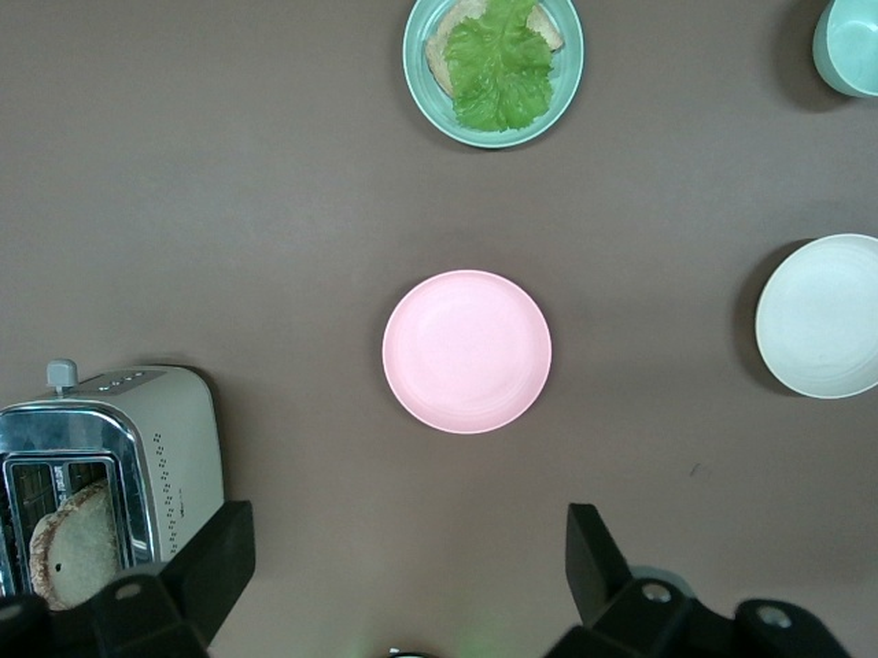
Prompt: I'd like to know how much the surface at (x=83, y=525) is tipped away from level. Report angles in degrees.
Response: Approximately 69°.

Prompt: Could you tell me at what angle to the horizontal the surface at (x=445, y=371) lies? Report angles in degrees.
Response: Approximately 1°.

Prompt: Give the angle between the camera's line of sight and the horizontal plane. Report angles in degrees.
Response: Approximately 81°.

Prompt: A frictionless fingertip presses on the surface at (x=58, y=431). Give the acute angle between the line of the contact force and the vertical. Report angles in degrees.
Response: Approximately 0°.

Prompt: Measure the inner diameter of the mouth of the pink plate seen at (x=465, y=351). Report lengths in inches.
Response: Approximately 7.3in.

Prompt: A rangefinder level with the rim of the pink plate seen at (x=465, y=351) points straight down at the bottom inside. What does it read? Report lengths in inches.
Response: Approximately 0.7in.

